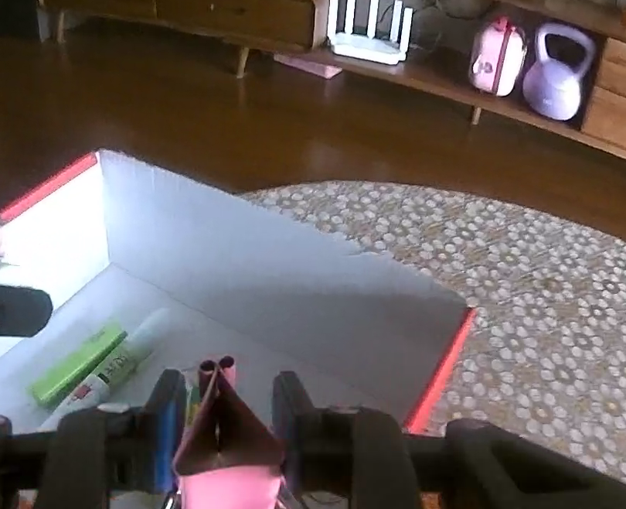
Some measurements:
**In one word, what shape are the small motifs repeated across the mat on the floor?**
Flowers

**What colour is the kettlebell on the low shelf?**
Light purple

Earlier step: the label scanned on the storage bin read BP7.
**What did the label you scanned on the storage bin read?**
The label on the storage bin read BP7.

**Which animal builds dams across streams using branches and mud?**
The beaver

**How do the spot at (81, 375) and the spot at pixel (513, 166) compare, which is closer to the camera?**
The spot at (81, 375).

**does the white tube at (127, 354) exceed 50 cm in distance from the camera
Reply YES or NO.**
NO.

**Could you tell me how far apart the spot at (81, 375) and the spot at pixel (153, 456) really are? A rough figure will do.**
28 cm.

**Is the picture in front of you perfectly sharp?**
No, it looks somewhat soft and grainy, with fine details blurred.

